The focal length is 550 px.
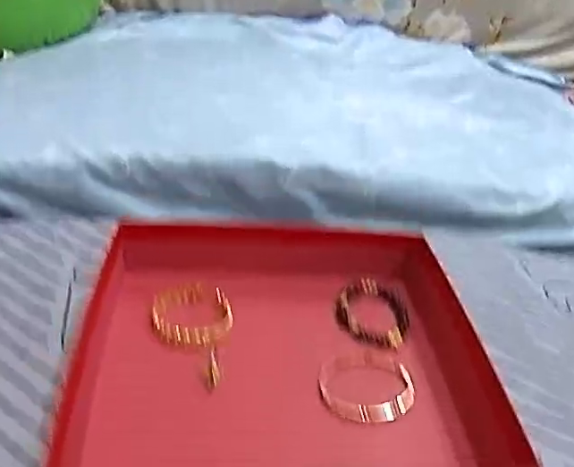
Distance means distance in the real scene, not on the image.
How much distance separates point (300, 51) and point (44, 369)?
2.875 ft

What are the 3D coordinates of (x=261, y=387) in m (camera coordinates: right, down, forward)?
(-0.017, 0.096, 0.336)

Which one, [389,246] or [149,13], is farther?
[149,13]

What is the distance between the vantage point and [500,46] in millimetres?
1272

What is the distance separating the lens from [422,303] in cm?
41.2

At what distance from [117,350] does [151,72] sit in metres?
0.594

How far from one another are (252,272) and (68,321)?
0.489 feet

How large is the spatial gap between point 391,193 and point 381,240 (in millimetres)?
160

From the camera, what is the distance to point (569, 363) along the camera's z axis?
382 millimetres

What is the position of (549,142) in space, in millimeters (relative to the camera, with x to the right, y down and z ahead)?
(413, -163, 814)

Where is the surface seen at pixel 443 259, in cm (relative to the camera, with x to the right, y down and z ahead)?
(14.4, 2.2, 49.7)

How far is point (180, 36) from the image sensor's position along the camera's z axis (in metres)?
1.086

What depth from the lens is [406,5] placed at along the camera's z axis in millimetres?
1245

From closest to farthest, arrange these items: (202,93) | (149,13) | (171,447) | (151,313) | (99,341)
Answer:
(171,447) → (99,341) → (151,313) → (202,93) → (149,13)

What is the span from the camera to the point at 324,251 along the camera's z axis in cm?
43.6

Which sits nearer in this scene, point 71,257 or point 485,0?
point 71,257

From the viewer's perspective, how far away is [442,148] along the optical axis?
2.224 feet

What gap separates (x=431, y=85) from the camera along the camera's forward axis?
98.1cm

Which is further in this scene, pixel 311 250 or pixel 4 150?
pixel 4 150

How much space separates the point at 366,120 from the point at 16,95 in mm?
500

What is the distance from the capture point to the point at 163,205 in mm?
569

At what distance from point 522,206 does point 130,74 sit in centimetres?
59.7

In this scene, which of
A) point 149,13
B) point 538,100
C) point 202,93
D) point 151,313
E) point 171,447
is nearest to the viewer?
point 171,447
